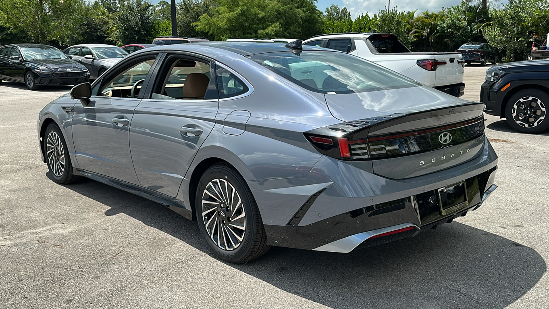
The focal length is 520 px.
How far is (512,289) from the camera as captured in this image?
3.28 m

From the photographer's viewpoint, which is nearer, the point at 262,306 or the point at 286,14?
the point at 262,306

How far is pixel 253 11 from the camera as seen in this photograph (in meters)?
50.7

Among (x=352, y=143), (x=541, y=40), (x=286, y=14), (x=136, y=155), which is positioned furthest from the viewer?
(x=286, y=14)

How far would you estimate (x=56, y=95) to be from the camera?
16973 millimetres

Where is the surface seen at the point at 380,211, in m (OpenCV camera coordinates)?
(0.64, 0.34, 3.09)

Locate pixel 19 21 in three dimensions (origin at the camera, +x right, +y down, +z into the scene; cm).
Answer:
(-1365, -710, 2776)

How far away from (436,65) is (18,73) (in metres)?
15.3

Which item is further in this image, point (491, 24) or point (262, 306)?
point (491, 24)

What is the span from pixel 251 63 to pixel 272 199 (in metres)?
1.11

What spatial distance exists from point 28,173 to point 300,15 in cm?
5052

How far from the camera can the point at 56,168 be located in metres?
5.96

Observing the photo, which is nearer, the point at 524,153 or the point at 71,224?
the point at 71,224

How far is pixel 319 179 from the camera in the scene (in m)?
3.08

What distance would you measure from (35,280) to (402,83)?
3.07 metres

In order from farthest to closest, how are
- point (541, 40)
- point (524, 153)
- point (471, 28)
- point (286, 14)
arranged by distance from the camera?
point (286, 14) > point (471, 28) > point (541, 40) > point (524, 153)

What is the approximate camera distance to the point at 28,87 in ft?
62.2

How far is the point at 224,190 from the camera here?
369 cm

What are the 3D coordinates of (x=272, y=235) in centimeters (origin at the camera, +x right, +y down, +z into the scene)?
(-1, 54, 340)

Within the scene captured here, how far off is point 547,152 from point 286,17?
48.4m

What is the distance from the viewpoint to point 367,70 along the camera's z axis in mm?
4288

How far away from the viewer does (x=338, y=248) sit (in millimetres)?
3150

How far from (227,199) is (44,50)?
59.4ft
